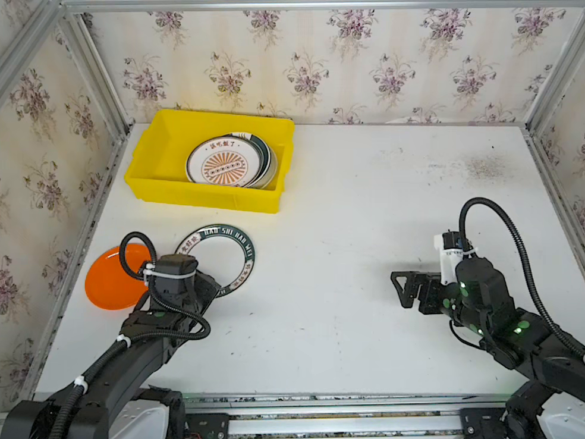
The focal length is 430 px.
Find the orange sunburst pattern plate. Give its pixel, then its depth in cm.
(226, 161), 108.0 cm
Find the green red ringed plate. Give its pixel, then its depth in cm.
(266, 172), 106.7 cm
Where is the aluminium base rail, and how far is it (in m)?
(263, 434), 0.755 m
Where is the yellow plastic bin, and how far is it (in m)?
(162, 151), 1.167 m
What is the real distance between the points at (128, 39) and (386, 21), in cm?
65.4
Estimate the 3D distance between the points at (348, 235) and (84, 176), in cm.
67.7
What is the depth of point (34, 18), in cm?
87.8
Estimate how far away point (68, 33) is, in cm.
99.5
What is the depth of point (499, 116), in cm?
128.8
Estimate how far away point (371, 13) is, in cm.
106.2
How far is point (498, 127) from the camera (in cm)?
127.4
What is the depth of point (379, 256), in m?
0.977
